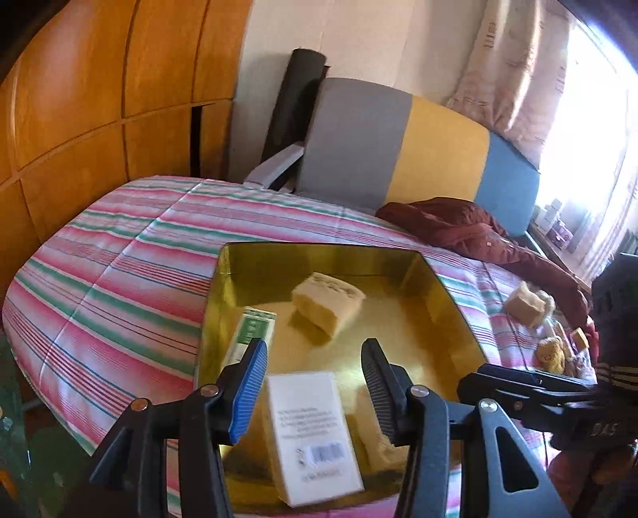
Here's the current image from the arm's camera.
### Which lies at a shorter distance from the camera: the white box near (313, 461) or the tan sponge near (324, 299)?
The white box is the nearer one.

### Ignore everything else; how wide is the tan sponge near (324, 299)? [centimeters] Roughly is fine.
About 7 centimeters.

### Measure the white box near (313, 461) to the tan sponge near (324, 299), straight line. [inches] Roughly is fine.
Close to 6 inches.

